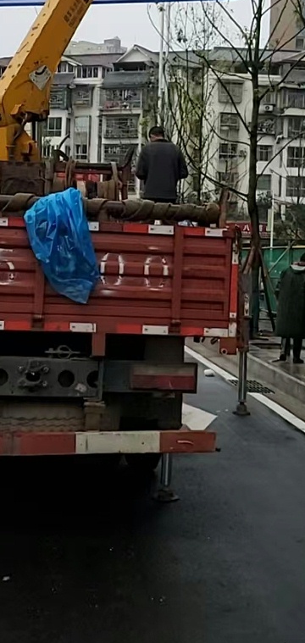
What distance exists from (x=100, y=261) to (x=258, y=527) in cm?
190

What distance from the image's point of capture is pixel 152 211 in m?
6.71

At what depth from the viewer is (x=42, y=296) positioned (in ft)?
21.1

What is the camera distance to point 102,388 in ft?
21.8

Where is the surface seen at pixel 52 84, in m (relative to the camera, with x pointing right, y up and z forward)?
(-0.88, 2.09, 10.14)

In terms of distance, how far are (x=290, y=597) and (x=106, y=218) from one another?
2.26 metres

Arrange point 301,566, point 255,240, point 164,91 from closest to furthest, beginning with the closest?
point 301,566, point 255,240, point 164,91

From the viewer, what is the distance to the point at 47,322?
21.2 ft

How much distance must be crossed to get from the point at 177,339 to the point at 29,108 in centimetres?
388

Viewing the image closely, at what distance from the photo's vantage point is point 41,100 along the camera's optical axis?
1000cm

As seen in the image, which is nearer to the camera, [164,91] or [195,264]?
[195,264]

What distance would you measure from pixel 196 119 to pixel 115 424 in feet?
85.0

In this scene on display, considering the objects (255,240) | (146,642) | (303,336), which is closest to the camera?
(146,642)

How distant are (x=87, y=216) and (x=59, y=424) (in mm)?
1180

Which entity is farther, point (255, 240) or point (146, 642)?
point (255, 240)

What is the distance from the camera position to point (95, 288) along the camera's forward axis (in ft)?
21.3

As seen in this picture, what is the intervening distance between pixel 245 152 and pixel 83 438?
211 feet

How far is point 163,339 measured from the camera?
22.3ft

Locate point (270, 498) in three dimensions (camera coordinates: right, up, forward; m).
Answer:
(0.79, -1.17, 7.90)

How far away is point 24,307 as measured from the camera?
644cm

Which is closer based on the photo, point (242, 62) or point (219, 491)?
point (219, 491)

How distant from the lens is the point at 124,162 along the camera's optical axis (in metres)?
11.3

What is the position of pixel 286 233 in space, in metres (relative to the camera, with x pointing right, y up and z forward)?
(6.27, 4.11, 54.22)
